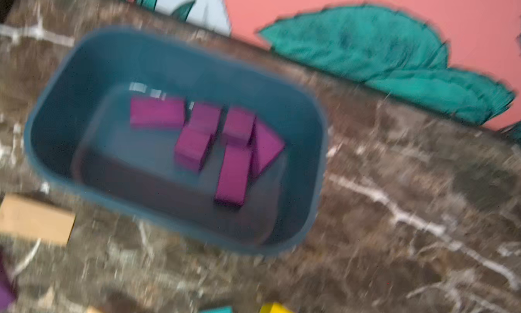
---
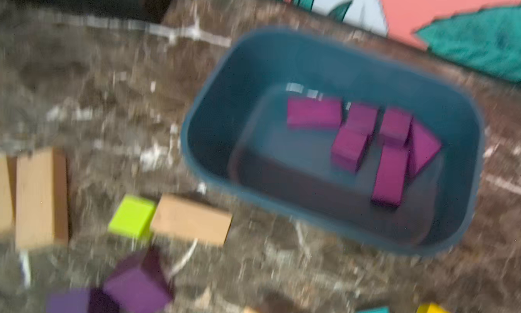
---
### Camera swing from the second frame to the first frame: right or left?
Right.

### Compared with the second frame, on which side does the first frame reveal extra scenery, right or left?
Right.

